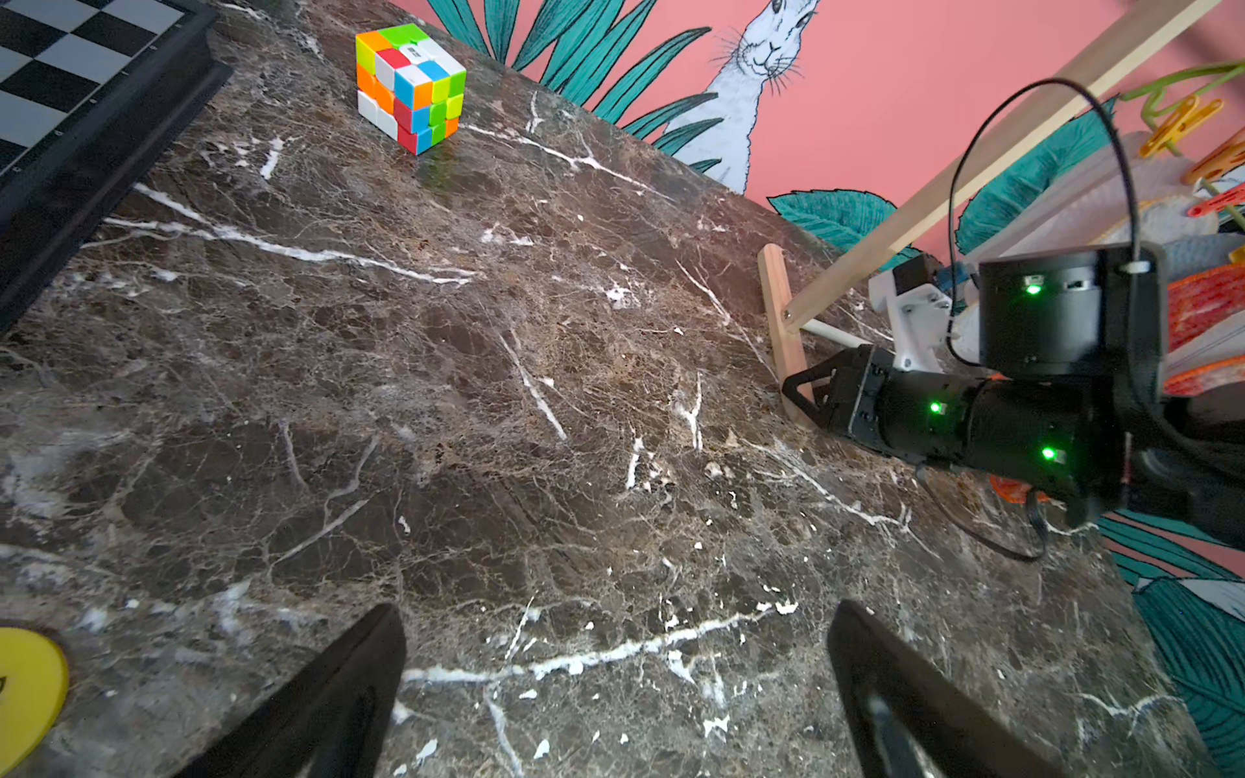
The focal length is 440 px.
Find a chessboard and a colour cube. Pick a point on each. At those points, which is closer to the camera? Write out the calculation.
Chessboard: pixel (110, 74), depth ≈ 24.0 cm
Colour cube: pixel (412, 79), depth ≈ 31.5 cm
Compare the depths: 24.0 < 31.5
Answer: chessboard
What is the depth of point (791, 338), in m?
0.451
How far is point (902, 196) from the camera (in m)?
0.599
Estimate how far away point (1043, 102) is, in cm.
28.3
